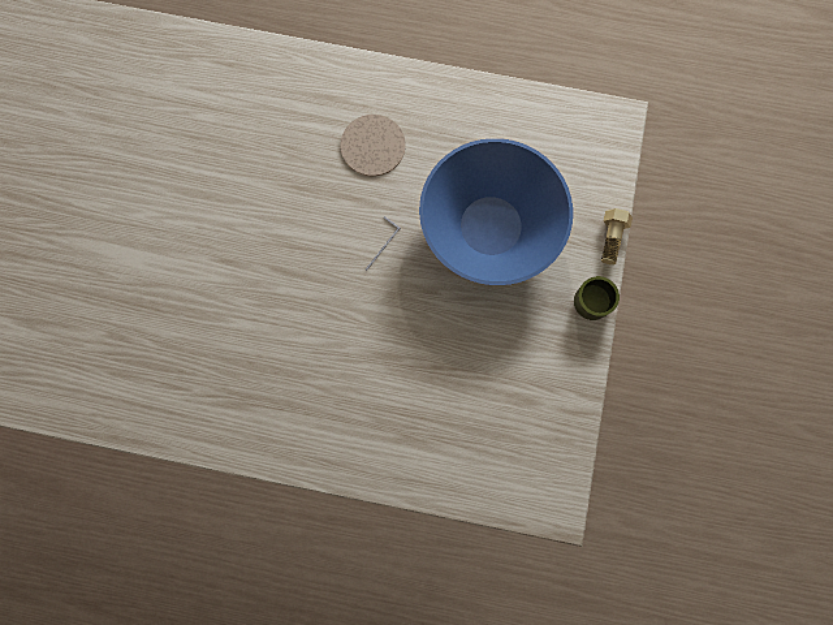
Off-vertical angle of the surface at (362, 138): 90°
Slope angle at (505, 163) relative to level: 51°
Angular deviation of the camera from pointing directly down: 11°
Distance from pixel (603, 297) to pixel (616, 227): 9.1 centimetres
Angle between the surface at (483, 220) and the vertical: 90°
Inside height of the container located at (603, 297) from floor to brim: 2.8 centimetres
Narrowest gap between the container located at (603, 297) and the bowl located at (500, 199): 5.2 centimetres
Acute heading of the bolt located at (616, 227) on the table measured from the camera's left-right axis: 75°
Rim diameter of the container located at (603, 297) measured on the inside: 4.3 centimetres
